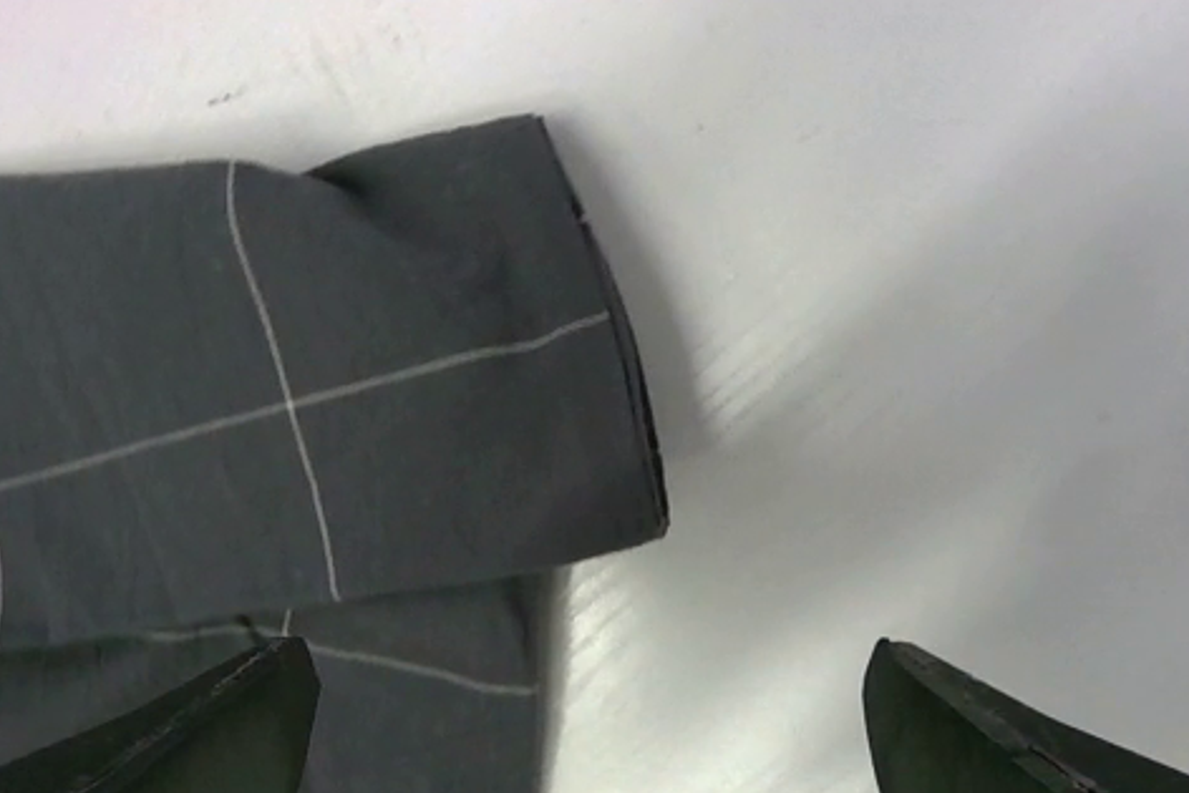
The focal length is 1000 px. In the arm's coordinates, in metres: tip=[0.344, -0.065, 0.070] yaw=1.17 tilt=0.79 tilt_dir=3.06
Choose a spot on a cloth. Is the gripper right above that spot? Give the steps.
Cloth: at (129, 424)
Going straight down, the gripper lands at: (682, 584)
Offset right in the picture ≈ -0.128 m
Offset up in the picture ≈ 0.035 m
Picture right, in the arm's axes = (cos(yaw), sin(yaw)) = (cos(1.17), sin(1.17)) = (0.390, 0.921)
Picture up, in the arm's axes = (-sin(yaw), cos(yaw)) = (-0.921, 0.390)
Move = offset right · picture right + offset up · picture up = -0.128 · (0.390, 0.921) + 0.035 · (-0.921, 0.390) = (-0.082, -0.104) m
Target = tip + move = (0.344, -0.065) + (-0.082, -0.104) = (0.262, -0.169) m
Distance to move = √((-0.082)² + (-0.104)²) = 0.132 m
Lined up (within 0.02 m)? 0.132 ≥ 0.02, so no
